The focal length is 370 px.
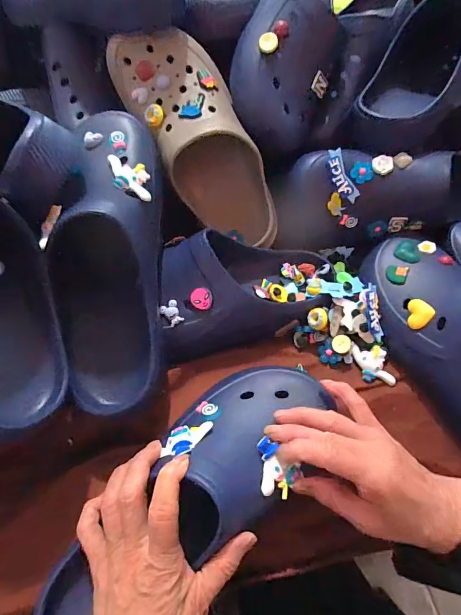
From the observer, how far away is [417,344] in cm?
39.9

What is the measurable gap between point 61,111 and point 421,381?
0.52 meters

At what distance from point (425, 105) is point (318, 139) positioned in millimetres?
120

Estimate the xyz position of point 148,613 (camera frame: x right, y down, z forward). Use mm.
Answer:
(-54, 199, 242)

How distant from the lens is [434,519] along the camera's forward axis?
272 mm

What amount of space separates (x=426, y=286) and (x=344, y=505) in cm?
25.1

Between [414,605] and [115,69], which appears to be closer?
[115,69]

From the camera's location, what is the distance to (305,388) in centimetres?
35.4

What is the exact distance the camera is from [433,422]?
39.1 cm

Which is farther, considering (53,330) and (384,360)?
(384,360)

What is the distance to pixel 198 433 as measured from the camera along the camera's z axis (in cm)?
31.0

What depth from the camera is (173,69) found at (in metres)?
0.42

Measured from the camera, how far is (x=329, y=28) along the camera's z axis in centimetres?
41.5

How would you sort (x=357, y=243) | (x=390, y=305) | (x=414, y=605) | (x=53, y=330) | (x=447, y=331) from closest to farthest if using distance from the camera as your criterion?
(x=53, y=330), (x=447, y=331), (x=390, y=305), (x=357, y=243), (x=414, y=605)

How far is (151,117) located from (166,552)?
41.6 centimetres

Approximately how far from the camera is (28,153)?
300mm

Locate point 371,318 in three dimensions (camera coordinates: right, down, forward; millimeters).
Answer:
(158, 12, 418)

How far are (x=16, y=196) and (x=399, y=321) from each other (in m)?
0.39

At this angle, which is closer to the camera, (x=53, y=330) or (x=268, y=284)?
(x=53, y=330)

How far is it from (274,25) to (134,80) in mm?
165

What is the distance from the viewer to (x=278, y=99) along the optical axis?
42.0 centimetres

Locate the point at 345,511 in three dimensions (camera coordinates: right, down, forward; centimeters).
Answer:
(8.7, 15.5, 28.3)

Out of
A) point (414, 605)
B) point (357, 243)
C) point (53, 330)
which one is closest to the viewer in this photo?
point (53, 330)
